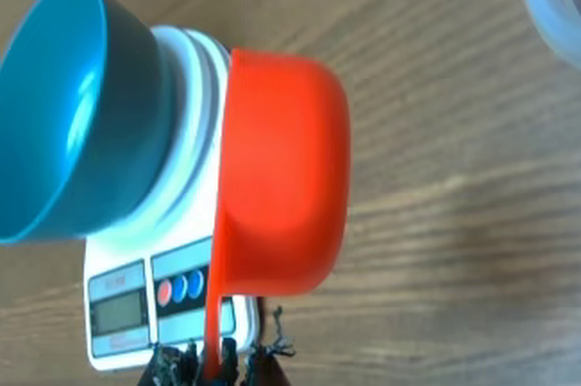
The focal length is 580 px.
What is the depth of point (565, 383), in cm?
20.1
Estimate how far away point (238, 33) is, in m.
0.39
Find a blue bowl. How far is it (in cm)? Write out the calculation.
Position in the image: (83, 188)
Edge pixels: (35, 240), (120, 5)
Span in the image = sqrt((120 - 35)**2 + (240 - 5)**2) = 250 px
Real span ~ 13.7 cm
Depth = focal length * real span / span in the image = 580 * 13.7 / 250 = 31.8 cm
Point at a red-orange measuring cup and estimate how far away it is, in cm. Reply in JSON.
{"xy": [285, 147], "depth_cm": 10.9}
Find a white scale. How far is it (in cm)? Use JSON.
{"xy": [151, 252], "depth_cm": 36.0}
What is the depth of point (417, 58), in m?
0.28
